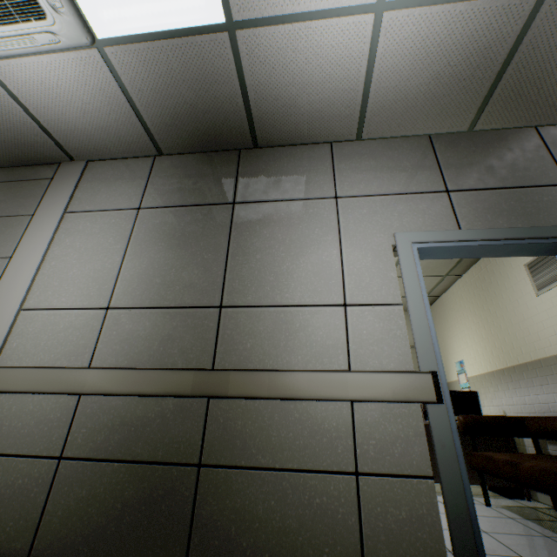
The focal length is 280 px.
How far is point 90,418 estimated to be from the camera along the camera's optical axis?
1.85 metres

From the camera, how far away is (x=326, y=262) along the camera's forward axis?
216cm

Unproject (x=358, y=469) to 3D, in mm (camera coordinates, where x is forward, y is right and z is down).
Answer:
(1564, 447, 1073)

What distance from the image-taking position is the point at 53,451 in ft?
5.85

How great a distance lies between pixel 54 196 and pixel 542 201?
14.4 feet

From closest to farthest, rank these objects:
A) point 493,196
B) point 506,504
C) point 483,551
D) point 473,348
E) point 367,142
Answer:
point 483,551
point 493,196
point 367,142
point 506,504
point 473,348

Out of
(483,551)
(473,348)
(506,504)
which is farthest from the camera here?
(473,348)

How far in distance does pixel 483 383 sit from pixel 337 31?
207 inches

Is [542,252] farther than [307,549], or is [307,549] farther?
[542,252]

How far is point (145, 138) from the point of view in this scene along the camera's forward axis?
2.74m

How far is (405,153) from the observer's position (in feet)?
8.45

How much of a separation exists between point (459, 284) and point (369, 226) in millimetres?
4028

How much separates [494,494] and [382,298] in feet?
13.0

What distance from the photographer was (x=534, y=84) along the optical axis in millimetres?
2209

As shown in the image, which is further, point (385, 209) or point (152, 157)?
point (152, 157)

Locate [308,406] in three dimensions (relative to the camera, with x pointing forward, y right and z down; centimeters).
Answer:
(173, 19, 80)

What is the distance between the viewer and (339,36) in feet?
6.44

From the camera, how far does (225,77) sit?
2227 millimetres

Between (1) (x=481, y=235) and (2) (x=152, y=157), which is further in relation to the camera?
(2) (x=152, y=157)

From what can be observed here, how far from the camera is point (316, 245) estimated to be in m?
2.24

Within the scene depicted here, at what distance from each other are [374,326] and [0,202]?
3850 millimetres

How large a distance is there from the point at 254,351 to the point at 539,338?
12.2ft

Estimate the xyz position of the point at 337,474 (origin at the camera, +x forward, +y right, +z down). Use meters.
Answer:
(1.56, 0.33, 1.10)
